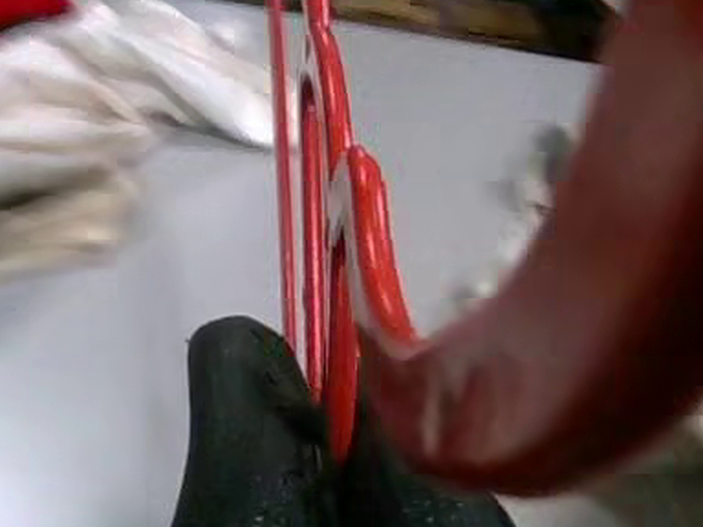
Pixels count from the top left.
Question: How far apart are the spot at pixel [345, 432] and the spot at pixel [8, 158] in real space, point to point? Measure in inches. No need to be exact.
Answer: 12

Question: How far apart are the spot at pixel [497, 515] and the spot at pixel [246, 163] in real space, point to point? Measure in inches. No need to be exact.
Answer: 17

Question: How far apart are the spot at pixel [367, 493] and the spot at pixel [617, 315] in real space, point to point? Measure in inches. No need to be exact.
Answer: 1

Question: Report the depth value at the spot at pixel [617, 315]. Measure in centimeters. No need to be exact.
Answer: 5

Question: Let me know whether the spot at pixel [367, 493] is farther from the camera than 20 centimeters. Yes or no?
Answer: No

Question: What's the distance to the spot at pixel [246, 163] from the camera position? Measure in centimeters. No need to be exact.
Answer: 48

